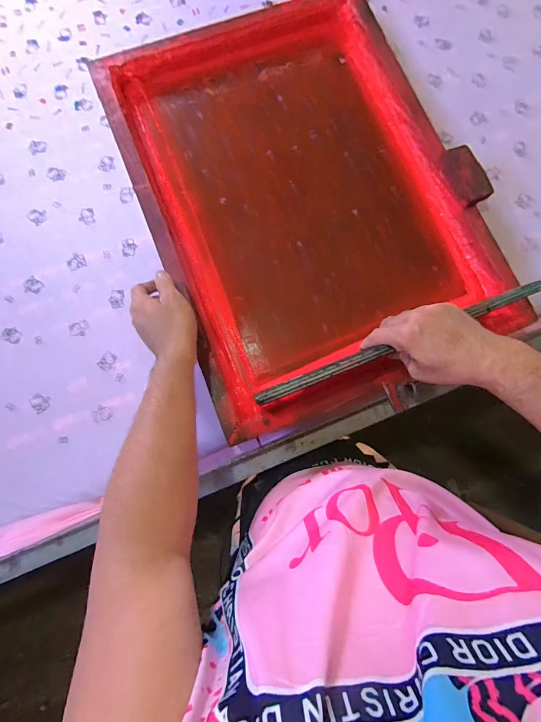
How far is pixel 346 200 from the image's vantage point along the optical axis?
625mm

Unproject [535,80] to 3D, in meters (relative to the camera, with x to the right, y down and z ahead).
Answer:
(0.535, -0.567, 0.694)

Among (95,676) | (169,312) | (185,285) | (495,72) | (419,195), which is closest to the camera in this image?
(95,676)

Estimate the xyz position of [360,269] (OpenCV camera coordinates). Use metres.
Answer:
(0.160, -0.164, 0.610)

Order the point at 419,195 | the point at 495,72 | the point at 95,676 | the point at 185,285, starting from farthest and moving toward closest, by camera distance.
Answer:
1. the point at 495,72
2. the point at 419,195
3. the point at 185,285
4. the point at 95,676

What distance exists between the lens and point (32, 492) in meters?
0.540

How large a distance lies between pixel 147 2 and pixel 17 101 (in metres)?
0.336

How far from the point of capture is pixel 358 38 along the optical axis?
0.646 metres

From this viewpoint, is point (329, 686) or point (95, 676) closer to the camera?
point (329, 686)

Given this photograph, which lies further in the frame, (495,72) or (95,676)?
(495,72)

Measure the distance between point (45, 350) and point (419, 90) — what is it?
2.781ft

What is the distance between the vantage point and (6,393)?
54.6cm

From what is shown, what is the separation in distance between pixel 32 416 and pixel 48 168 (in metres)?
0.450

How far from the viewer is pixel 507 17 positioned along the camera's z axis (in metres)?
0.715

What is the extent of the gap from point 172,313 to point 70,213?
13.55 inches

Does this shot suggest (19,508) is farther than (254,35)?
No

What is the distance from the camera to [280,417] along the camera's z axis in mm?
524

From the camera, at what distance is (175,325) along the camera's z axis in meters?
0.437

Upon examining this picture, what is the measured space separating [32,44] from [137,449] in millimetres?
848

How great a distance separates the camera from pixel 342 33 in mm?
649

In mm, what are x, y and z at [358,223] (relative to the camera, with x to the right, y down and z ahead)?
(159, -250, 621)

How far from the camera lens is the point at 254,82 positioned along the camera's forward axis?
647 mm

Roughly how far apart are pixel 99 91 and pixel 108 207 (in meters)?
0.209
